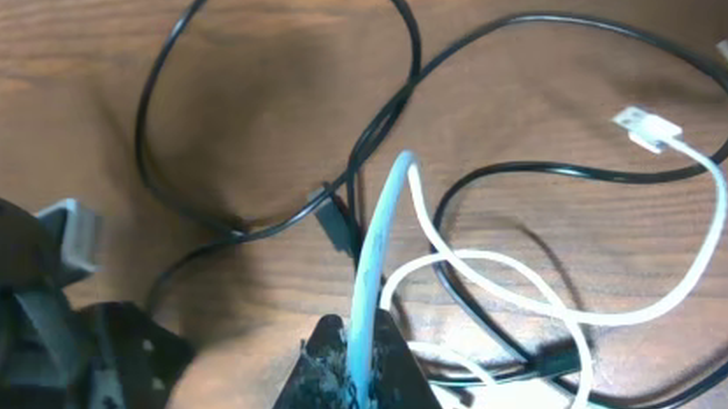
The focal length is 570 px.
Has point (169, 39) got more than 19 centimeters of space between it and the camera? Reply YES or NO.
YES

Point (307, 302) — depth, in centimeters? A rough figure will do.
Depth: 34 centimeters.

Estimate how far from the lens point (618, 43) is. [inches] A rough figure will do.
11 inches from the camera.

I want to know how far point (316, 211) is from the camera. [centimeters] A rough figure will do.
34 centimeters from the camera.

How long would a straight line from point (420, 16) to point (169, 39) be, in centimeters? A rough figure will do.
My estimate is 18 centimeters.

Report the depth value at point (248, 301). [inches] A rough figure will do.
The depth is 14 inches.

